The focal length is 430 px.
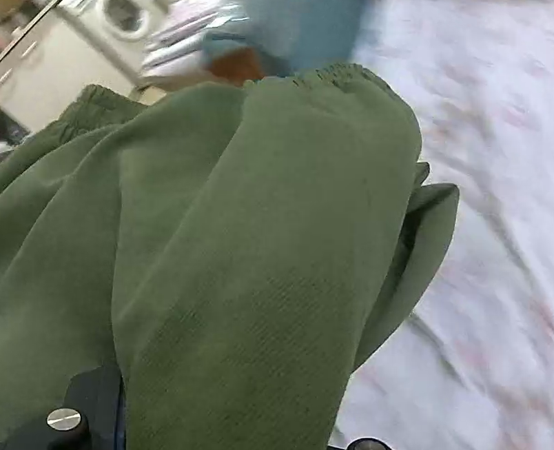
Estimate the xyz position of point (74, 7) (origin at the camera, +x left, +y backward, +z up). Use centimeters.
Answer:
(114.9, -213.7, 135.6)

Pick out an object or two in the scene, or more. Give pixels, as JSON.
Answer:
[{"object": "gathered elastic hem", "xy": [327, 74]}]

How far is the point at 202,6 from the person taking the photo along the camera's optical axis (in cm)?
78.1

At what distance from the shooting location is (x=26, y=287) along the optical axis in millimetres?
157

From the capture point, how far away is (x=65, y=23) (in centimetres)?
209.3

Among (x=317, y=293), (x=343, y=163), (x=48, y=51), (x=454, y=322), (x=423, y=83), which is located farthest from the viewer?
(x=48, y=51)

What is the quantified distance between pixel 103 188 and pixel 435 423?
0.293 m

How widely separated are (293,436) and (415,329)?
0.301 metres

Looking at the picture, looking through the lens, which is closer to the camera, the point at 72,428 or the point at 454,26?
the point at 72,428

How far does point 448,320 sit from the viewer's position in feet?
1.110

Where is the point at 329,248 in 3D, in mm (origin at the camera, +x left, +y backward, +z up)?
(-13, -103, -6)

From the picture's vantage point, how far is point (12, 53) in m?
1.847

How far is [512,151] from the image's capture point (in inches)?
15.16

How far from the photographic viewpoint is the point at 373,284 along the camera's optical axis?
0.339 ft

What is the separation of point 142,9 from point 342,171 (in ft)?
9.601

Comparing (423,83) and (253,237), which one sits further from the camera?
(423,83)

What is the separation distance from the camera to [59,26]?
2.068m

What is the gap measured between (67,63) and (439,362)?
8.110 feet
